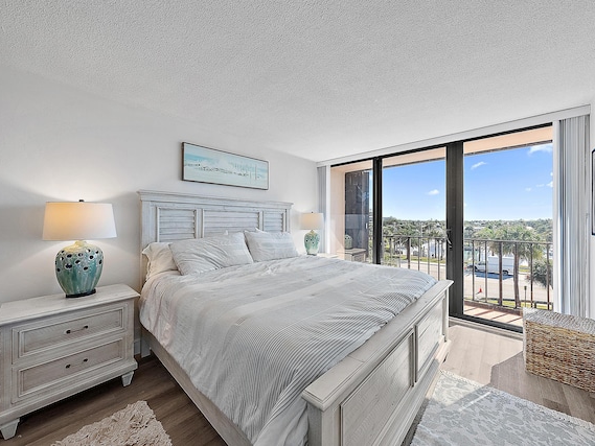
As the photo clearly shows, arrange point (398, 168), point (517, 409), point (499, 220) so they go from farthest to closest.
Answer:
point (398, 168)
point (499, 220)
point (517, 409)

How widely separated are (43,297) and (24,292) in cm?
17

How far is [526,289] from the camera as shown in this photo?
3384mm

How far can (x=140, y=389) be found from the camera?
197 centimetres

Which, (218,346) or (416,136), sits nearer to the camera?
(218,346)

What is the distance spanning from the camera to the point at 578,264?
97.0 inches

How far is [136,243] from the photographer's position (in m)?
2.53

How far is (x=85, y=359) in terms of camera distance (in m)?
1.81

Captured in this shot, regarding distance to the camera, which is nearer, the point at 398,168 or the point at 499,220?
the point at 499,220

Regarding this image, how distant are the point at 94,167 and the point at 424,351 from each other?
309 centimetres

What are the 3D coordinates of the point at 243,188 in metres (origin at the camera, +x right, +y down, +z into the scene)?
(-0.73, -0.46, 3.48)

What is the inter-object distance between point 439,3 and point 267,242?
2.51m

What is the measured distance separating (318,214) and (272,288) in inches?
94.9

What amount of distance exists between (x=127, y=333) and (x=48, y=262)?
34.0 inches

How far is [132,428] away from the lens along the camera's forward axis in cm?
157

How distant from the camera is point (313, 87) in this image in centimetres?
212

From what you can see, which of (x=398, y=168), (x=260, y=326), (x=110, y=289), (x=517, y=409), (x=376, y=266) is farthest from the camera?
(x=398, y=168)

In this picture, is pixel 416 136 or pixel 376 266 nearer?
pixel 376 266

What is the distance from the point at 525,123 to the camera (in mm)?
2774

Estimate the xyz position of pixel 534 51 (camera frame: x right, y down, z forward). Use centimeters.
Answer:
(151, -109, 168)

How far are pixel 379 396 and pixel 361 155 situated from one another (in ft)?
11.7

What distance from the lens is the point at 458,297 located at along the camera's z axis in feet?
11.0

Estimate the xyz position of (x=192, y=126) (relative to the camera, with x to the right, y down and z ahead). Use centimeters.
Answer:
(-120, -110, 297)
